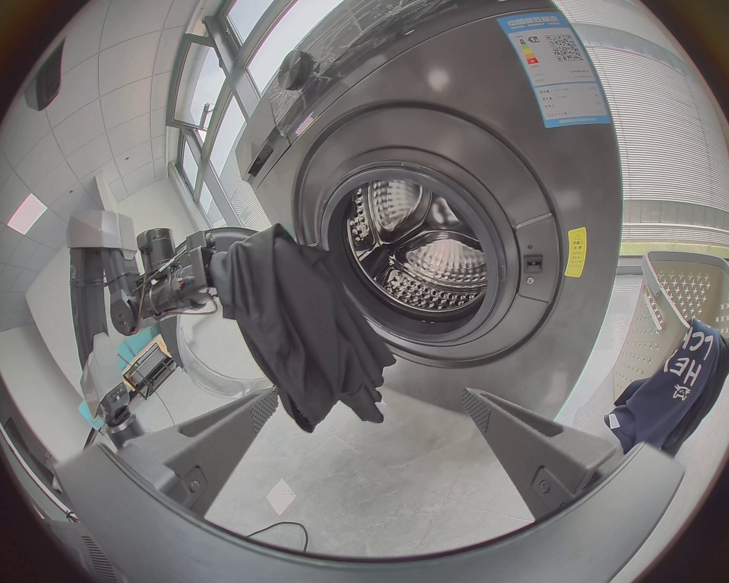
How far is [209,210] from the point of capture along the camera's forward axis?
8.701ft

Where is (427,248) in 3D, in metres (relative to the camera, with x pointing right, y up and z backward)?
(0.190, 0.130, -0.577)

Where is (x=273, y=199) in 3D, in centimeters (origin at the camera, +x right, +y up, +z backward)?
(-19.1, 19.1, -36.8)

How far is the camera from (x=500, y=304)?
0.230 m

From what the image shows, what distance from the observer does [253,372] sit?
45.1cm

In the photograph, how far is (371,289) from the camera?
1.502 ft

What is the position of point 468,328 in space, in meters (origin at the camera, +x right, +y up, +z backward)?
(0.162, -0.059, -0.285)

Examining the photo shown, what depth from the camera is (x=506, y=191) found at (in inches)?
6.16

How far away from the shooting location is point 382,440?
19.23 inches

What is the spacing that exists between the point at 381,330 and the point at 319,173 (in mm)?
333

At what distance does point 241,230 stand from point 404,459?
67.8 cm

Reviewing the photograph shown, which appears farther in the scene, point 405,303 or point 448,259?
point 448,259

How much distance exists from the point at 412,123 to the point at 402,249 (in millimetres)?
482

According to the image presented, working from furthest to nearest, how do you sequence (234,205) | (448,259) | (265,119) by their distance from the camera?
(234,205)
(448,259)
(265,119)

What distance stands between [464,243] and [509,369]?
0.344 meters

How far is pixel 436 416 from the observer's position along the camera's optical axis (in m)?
0.489

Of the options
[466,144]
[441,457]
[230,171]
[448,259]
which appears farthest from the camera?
[230,171]

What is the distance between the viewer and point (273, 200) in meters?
0.370

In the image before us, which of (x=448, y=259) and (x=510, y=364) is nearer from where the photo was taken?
(x=510, y=364)

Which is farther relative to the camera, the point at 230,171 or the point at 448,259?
the point at 230,171

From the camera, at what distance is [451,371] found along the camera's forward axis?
36.9 cm

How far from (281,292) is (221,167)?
8.787 ft

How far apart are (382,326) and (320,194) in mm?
289
